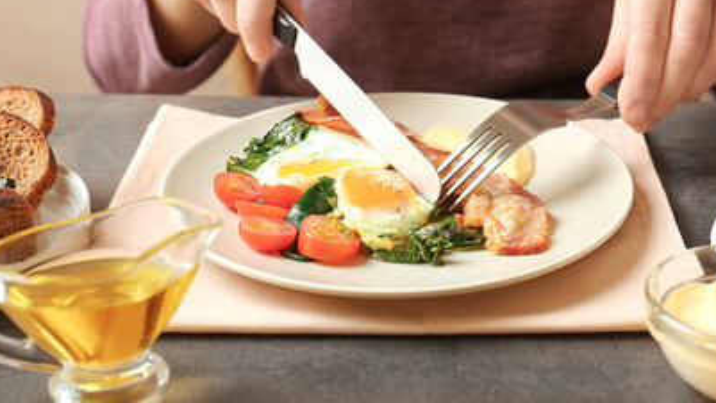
Operator: What's the depth of the white ceramic plate near (557, 182) in this frame, in meters? Number only.
Robot: 0.85
Operator: What is the real-world size of the white ceramic plate near (557, 182) at its longest, in meters? Number only.
Robot: 0.26
Operator: With the gripper opened to 0.04 m, will the knife fit between the fingers? Write 1 for yes and 0 for no.
Robot: 1
Operator: Camera distance of the knife, in meters? Number only.
Robot: 0.83
